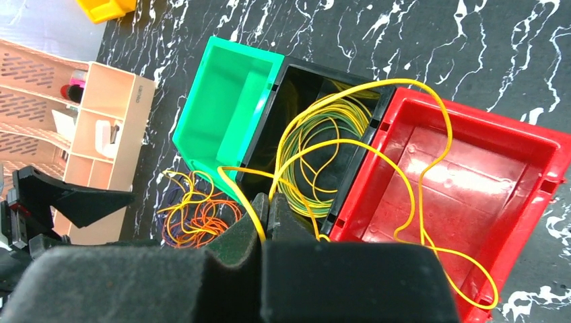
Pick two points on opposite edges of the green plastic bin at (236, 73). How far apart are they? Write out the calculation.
Real size: about 16.9 cm
Opposite edges: (204, 170), (245, 46)
Size in the image = sqrt((245 - 204)^2 + (170 - 46)^2) = 131 px
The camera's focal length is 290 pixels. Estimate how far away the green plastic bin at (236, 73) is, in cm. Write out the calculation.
Distance = focal length * real size / size in the image = 290 * 16.9 / 131 = 37.4 cm
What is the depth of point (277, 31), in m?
0.408
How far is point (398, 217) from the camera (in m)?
0.297
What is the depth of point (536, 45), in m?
0.256
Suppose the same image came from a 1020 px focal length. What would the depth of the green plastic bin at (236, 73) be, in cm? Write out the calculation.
Distance = focal length * real size / size in the image = 1020 * 16.9 / 131 = 131.6 cm
